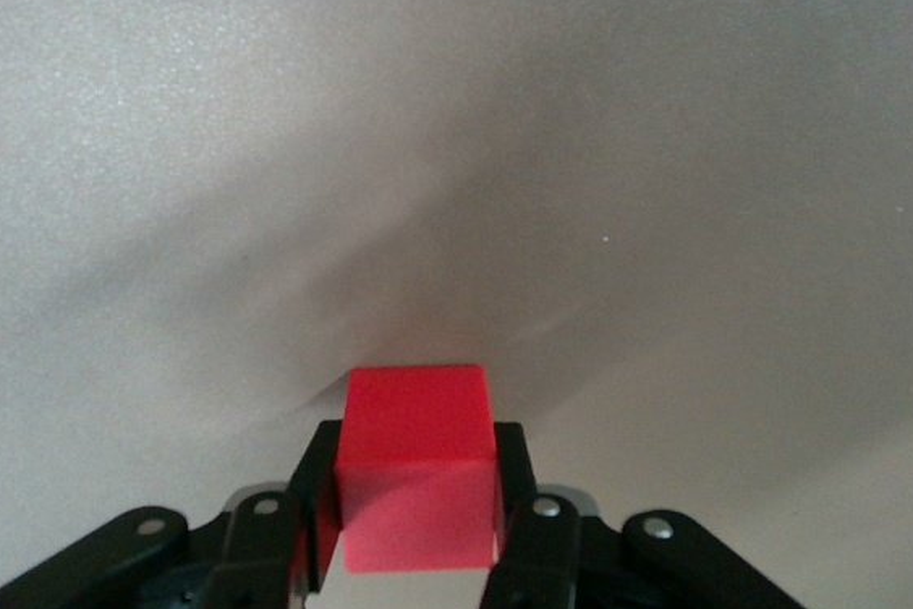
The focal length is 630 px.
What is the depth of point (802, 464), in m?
0.193
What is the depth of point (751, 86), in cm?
14.0
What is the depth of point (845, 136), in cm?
14.8
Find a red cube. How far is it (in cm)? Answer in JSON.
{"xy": [420, 465], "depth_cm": 13.9}
